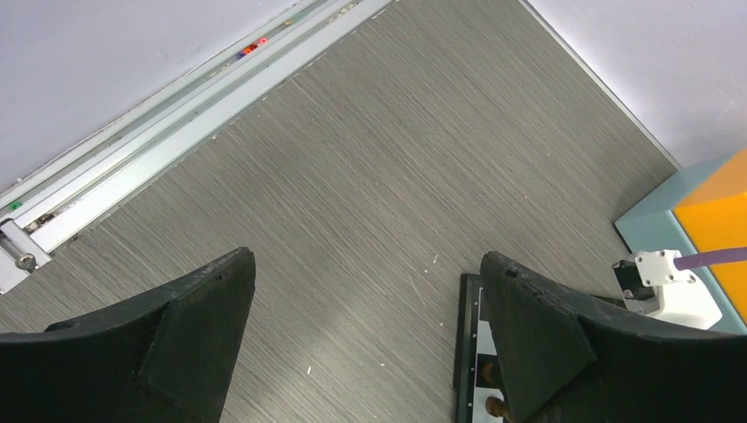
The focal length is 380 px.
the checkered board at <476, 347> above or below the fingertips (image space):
below
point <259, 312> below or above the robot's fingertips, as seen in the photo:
below
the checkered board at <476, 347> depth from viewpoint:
37 centimetres
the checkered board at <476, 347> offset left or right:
right: 10 centimetres
